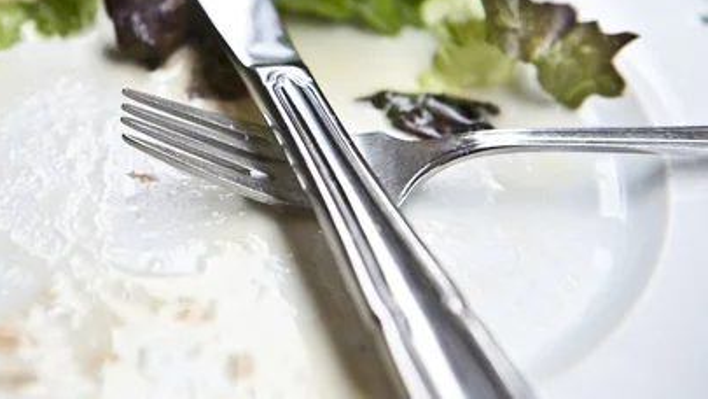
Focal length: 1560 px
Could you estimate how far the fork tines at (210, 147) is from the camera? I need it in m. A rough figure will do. 0.30 m
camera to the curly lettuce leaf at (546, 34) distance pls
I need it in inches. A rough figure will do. 13 in
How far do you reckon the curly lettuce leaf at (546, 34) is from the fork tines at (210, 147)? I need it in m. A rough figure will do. 0.08 m
